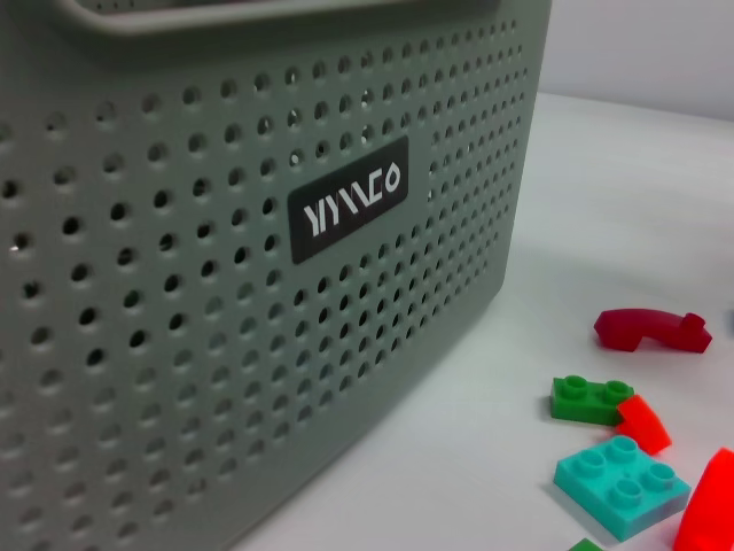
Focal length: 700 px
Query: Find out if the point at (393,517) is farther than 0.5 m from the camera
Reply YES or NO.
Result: NO
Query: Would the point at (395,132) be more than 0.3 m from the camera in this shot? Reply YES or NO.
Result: NO
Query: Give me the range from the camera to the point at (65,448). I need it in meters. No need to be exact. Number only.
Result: 0.15
